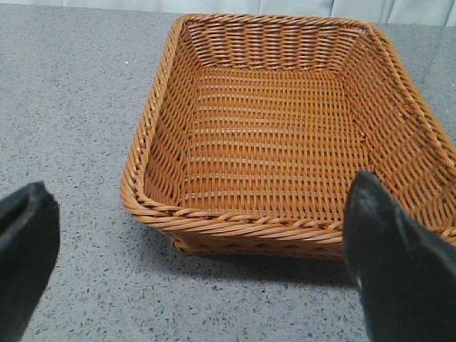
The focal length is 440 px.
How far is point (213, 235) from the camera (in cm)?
26.4
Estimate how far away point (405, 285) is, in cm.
8.1
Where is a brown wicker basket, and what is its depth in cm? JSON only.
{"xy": [302, 221], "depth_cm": 26.9}
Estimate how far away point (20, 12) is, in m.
0.690
